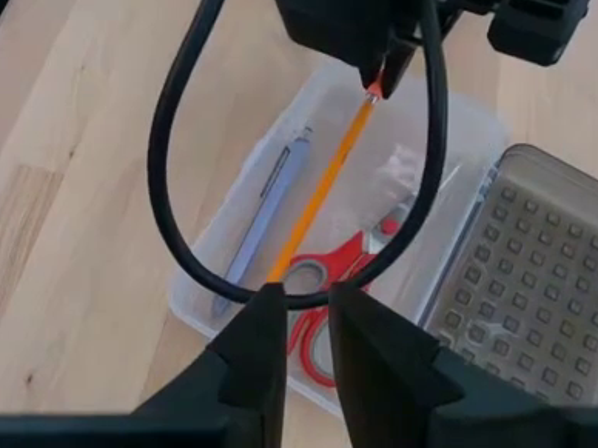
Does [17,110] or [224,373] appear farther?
[17,110]

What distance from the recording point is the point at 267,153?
345 mm

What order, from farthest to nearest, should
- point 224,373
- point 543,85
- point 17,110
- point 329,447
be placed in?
point 543,85, point 17,110, point 329,447, point 224,373

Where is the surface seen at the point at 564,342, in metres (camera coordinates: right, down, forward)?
(0.170, 0.076, 0.332)

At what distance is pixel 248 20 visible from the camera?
15.13 inches

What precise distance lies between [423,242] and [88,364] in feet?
0.75

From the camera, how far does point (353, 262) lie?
0.32 metres

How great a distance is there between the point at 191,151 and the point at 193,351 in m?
0.14

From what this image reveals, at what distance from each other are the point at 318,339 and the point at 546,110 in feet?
0.83

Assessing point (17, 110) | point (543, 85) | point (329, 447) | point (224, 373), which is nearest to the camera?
point (224, 373)

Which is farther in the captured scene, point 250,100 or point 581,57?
point 581,57

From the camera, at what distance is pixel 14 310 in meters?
0.29

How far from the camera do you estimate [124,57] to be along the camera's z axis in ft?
1.18

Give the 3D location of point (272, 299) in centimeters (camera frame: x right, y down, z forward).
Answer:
(-0.5, 1.4, 9.2)

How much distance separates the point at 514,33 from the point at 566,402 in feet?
0.74

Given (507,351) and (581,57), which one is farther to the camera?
(581,57)

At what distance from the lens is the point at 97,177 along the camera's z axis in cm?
32.8

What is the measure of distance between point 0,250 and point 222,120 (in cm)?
17.0

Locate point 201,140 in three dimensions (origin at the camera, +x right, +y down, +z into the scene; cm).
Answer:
(-6.9, -5.8, 34.7)

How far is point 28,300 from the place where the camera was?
0.30 metres

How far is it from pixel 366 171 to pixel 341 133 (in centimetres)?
3.3

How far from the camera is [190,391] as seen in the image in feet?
0.20

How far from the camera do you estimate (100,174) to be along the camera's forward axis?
32.9 cm
